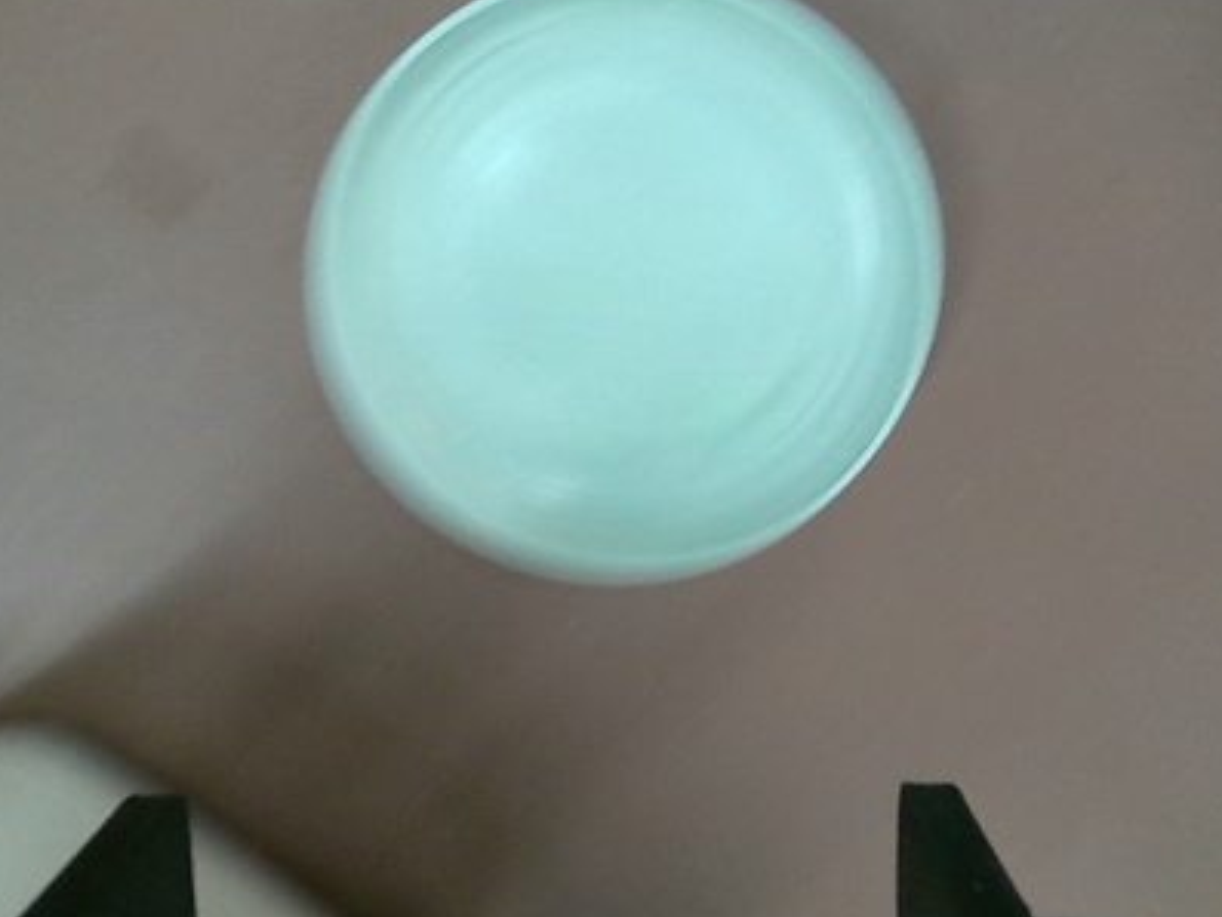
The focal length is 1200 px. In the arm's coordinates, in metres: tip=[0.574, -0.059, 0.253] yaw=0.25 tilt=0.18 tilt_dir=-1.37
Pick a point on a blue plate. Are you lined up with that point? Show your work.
Blue plate: pixel (623, 290)
Where the gripper would land: (602, 349)
Offset right in the picture ≈ 0.007 m
Offset up in the picture ≈ 0.020 m
Picture right, in the arm's axes = (cos(yaw), sin(yaw)) = (cos(0.25), sin(0.25)) = (0.969, 0.247)
Picture up, in the arm's axes = (-sin(yaw), cos(yaw)) = (-0.247, 0.969)
Move = offset right × picture right + offset up × picture up = 0.007 × (0.969, 0.247) + 0.020 × (-0.247, 0.969) = (0.002, 0.021) m
Goal = tip + move = (0.574, -0.059) + (0.002, 0.021) = (0.576, -0.038) m
Length of the move = √(0.002² + 0.021²) = 0.021 m
Lined up (within 0.02 m)? 0.021 ≥ 0.02, so no
